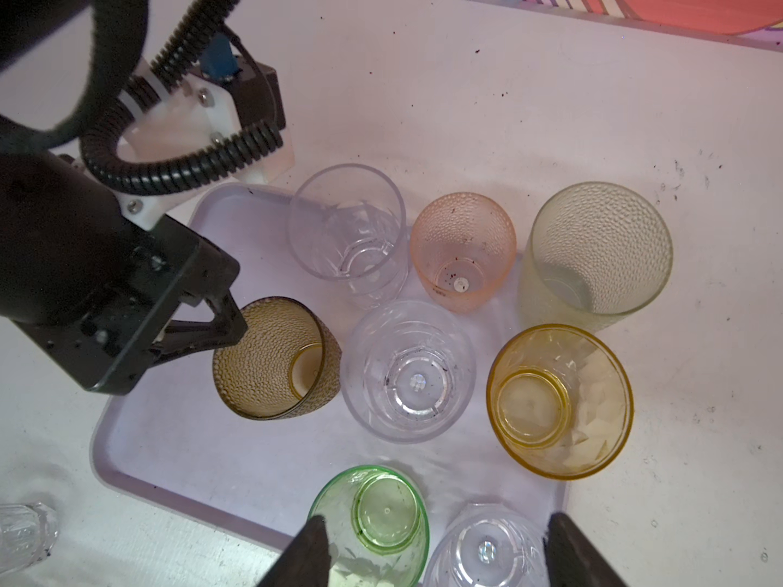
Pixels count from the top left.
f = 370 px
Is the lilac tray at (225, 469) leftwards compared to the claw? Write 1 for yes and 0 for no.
1
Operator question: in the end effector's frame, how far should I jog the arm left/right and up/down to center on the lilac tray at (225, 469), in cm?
16.6 cm left, 14.6 cm down
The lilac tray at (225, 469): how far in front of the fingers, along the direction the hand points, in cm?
15.9 cm
